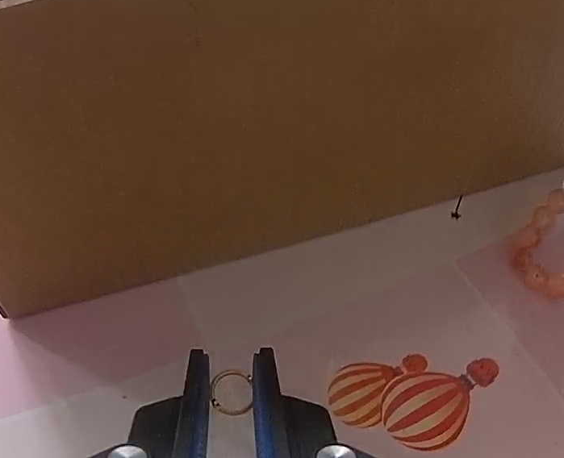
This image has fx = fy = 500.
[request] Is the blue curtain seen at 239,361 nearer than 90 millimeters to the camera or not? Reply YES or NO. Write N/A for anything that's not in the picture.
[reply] N/A
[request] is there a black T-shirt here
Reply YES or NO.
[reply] NO
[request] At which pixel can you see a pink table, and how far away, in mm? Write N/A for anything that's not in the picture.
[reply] 67,376, 149 millimeters
